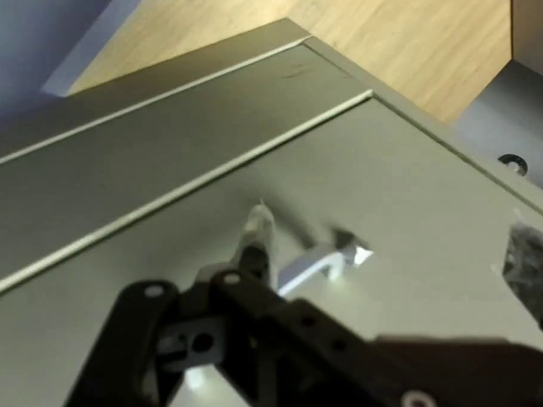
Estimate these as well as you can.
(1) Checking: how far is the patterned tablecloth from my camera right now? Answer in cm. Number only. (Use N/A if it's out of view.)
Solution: N/A
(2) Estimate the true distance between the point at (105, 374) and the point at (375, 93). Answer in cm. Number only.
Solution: 31.2
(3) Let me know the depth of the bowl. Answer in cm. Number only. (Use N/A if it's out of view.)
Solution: N/A
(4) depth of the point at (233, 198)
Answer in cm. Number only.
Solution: 27.8
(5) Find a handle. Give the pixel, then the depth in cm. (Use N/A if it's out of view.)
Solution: (308, 271), 20.8 centimetres
